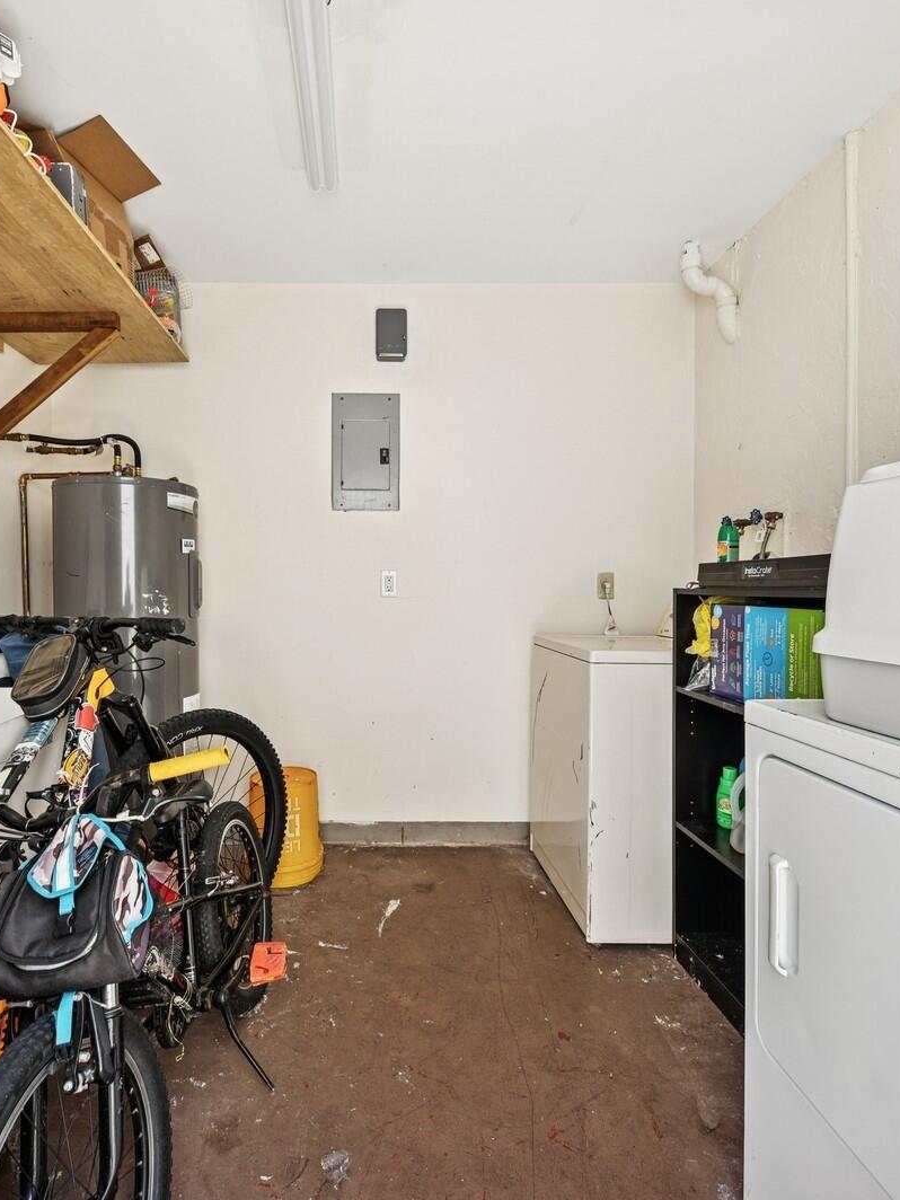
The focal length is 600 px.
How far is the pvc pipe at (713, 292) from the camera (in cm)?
230.2
